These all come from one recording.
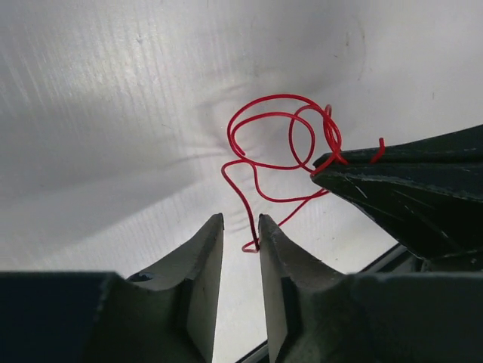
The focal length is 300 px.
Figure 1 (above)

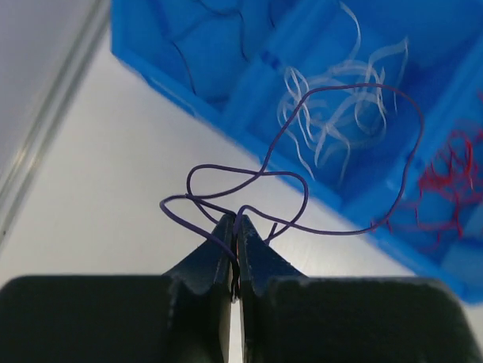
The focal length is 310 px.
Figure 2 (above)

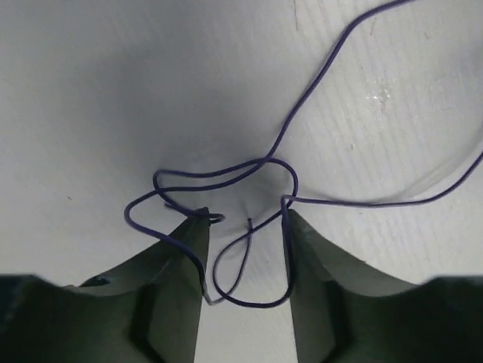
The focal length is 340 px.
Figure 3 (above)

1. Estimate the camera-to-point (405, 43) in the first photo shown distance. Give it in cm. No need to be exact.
23 centimeters.
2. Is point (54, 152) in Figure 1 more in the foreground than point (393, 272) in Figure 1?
Yes.
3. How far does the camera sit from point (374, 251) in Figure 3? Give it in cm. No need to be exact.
17 centimeters.
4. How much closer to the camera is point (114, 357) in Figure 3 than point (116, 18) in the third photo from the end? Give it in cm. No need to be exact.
7 centimeters.
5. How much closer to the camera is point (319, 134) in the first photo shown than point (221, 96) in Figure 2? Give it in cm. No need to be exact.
17 centimeters.
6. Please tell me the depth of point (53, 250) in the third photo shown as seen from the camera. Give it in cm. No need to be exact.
17 centimeters.
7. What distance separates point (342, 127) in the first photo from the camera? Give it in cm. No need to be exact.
23 centimeters.
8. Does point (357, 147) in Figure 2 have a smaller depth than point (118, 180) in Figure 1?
No.
